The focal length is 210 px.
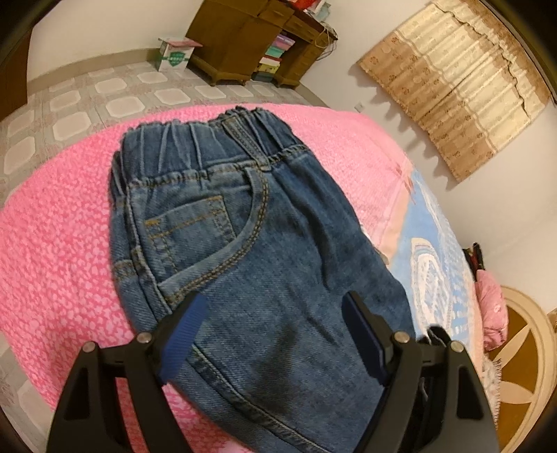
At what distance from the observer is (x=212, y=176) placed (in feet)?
0.474

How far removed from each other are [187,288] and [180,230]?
3.6 cm

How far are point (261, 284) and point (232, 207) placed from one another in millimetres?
57

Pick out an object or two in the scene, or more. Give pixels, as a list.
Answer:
- white box (174, 57)
- curtain (459, 80)
- pink cover (52, 244)
- pink pillow (491, 313)
- wooden cabinet (243, 38)

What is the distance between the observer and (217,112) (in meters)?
0.235

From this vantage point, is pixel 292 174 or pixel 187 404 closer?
pixel 187 404

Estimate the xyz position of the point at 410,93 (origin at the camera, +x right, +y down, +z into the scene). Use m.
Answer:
(1.235, -1.294, 1.266)

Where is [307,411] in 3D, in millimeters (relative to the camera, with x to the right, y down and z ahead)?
(26, 124, 114)

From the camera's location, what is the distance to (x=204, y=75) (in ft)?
3.771

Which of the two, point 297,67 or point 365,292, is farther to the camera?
point 297,67

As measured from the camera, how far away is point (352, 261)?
0.180m

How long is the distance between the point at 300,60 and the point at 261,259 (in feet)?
6.950

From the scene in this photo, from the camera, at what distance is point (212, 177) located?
0.474 feet

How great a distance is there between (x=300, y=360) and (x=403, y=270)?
12.25 inches

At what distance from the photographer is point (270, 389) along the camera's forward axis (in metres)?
0.112

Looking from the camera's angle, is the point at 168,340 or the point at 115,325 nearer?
the point at 168,340

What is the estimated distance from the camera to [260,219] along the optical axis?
15.3cm

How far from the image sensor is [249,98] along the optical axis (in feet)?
4.204
